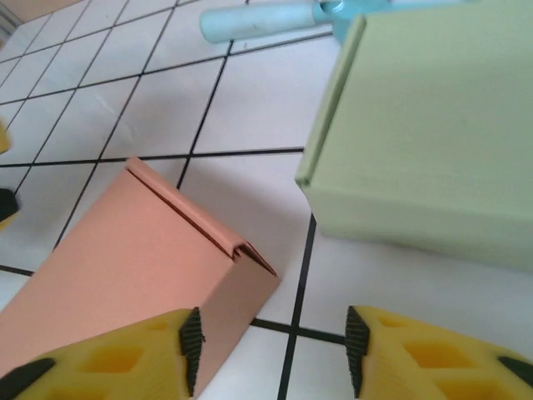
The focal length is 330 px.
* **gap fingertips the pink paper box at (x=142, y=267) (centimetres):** 8.0
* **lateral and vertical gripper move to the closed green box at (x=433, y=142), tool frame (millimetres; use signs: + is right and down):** 59, -39
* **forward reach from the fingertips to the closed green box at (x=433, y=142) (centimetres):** 4.9
